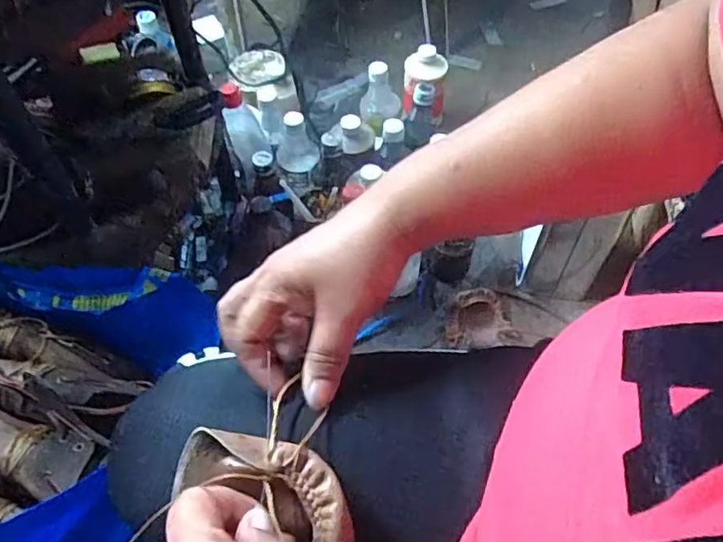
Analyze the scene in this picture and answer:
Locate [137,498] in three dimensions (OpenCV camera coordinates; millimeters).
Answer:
(-132, 134, 351)

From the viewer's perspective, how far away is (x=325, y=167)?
87.1cm

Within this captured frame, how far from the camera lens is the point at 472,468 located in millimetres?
336

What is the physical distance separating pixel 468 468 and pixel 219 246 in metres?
0.619

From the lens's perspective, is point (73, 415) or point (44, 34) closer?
point (73, 415)

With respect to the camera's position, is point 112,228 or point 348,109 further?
point 348,109

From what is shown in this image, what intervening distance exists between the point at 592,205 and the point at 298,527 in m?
0.232

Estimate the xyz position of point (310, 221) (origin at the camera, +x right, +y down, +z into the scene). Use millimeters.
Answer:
(-72, -70, 843)

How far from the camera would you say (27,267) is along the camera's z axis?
590 millimetres

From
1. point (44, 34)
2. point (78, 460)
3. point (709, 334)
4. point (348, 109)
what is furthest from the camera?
point (348, 109)

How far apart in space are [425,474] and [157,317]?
387mm

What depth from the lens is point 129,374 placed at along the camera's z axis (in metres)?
0.663

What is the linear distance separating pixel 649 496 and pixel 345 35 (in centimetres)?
121.6

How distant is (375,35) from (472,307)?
69.2cm

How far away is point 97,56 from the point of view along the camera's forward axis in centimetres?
72.6

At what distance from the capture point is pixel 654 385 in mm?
177

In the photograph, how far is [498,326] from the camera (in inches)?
33.48

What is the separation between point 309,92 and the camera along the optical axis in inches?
46.17

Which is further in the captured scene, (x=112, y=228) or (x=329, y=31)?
(x=329, y=31)

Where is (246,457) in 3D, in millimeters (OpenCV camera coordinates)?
(-58, 95, 302)

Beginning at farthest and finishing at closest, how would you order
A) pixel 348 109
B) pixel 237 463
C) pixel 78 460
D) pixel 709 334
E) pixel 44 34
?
pixel 348 109 → pixel 44 34 → pixel 78 460 → pixel 237 463 → pixel 709 334

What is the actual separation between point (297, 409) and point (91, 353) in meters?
0.408

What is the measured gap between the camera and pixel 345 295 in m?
0.325
